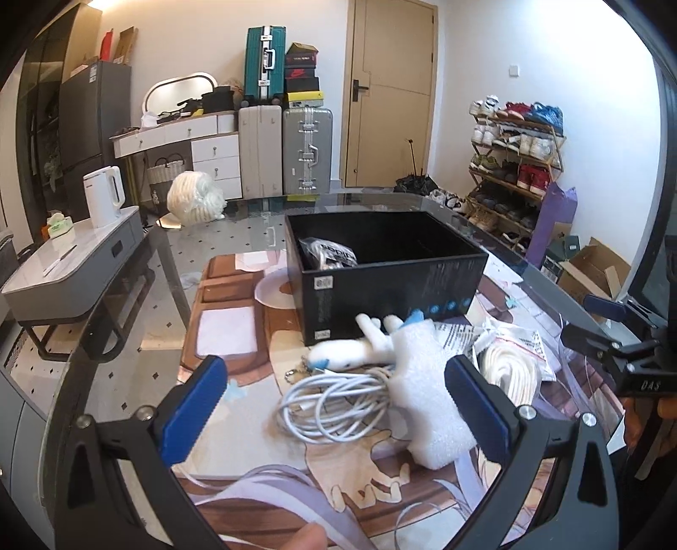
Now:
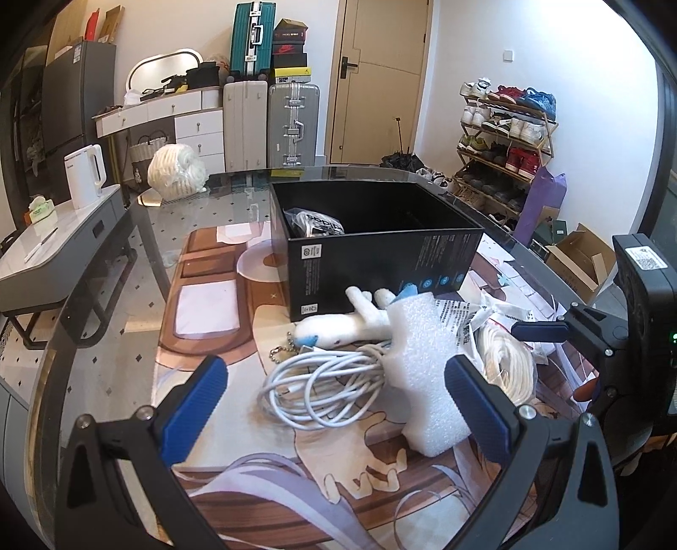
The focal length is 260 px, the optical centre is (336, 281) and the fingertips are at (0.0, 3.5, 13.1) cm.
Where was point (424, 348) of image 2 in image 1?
[425, 370]
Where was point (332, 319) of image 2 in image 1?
[343, 344]
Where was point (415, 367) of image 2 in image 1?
[418, 388]
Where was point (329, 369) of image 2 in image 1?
[339, 390]
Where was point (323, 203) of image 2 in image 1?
[337, 233]
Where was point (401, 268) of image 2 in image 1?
[409, 295]
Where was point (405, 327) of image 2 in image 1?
[408, 352]
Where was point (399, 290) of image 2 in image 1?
[407, 316]
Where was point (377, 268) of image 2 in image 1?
[386, 295]
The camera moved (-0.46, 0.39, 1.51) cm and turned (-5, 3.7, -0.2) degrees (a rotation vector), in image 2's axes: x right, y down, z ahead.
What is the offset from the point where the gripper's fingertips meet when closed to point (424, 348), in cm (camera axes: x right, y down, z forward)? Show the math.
Match in image 1: (425, 370)
Lens distortion: too large to triangulate
Estimated depth ≈ 12.7 cm
Right of the camera ≈ 4.6 cm
Down from the camera ≈ 3.5 cm
From the fingertips = (right, down, depth) - fingertips = (4.6, 3.5, 12.7) - (0.0, 3.5, 13.1) = (4.6, 0.0, -0.4) cm
Is that point where the fingertips would close? maybe
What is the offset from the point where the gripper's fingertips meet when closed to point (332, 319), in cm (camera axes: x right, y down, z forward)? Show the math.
Match in image 1: (343, 344)
Lens distortion: small
Corrected for the turn = (343, 344) rotated by (5, -3.7, 0.2) degrees = (326, 320)
Shift in x = 326 - 332 = -6 px, too small to triangulate
Estimated depth ≈ 16.6 cm
Right of the camera = (x - centre x) * depth / focal length = (332 - 336) * 16.6 / 260 = -0.3 cm
Down from the camera = (y - centre y) * depth / focal length = (319 - 281) * 16.6 / 260 = 2.4 cm
From the fingertips = (right, down, depth) - fingertips = (-0.3, 2.4, 16.6) - (0.0, 3.5, 13.1) = (-0.3, -1.1, 3.5) cm
Is that point where the fingertips would close? no
